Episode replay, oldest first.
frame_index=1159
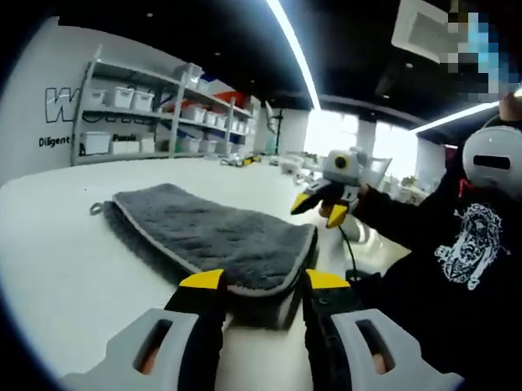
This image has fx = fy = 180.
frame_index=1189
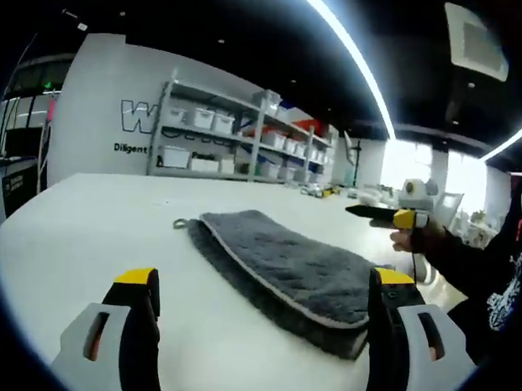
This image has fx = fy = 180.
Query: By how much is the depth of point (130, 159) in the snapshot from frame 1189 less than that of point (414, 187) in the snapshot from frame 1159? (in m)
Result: 1.43 metres
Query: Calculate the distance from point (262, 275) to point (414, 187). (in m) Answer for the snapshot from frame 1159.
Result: 5.26 metres
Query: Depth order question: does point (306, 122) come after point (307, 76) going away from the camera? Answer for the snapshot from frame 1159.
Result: Yep
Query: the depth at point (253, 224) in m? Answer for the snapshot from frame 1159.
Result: 0.25 metres
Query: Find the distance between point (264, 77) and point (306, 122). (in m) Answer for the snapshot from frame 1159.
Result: 2.48 metres
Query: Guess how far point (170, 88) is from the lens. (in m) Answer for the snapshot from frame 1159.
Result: 2.28 metres
